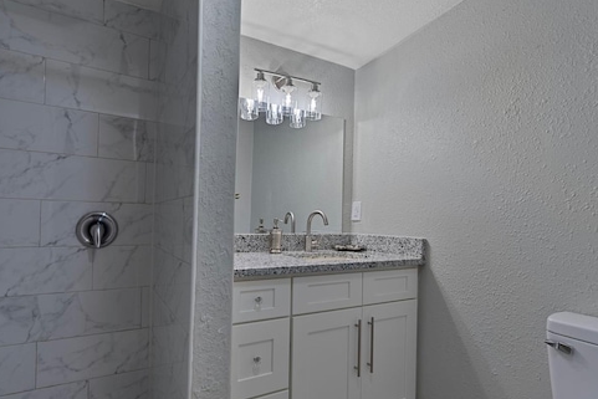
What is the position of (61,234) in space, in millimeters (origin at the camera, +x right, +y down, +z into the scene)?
(-1011, 150, 1397)

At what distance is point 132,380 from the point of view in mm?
1495

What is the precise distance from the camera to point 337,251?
79.2 inches

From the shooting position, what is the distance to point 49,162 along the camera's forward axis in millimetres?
1392

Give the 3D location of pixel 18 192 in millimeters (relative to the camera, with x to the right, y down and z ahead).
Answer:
(-1136, -28, 1328)

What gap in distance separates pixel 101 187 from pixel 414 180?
4.98 ft

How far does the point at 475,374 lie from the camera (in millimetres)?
1469

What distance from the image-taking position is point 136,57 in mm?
1606

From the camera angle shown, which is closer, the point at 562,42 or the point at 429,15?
the point at 562,42

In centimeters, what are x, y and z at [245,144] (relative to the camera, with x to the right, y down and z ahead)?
(-31, -30, 195)

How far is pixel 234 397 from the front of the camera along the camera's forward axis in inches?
46.1

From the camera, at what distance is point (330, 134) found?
7.22 ft

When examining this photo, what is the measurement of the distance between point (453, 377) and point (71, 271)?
1.76m

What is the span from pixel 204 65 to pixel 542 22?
1293mm

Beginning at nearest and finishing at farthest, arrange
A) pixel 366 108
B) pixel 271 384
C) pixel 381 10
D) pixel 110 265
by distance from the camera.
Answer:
pixel 271 384 → pixel 110 265 → pixel 381 10 → pixel 366 108

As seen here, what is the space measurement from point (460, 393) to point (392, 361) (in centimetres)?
31

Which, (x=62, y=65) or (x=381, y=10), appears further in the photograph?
(x=381, y=10)

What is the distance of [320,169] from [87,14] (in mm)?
1394

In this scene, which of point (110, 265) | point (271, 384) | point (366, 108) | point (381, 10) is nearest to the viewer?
point (271, 384)

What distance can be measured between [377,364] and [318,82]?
162cm

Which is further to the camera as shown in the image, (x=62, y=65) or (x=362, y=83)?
(x=362, y=83)

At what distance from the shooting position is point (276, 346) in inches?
50.0

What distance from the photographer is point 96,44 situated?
4.99ft
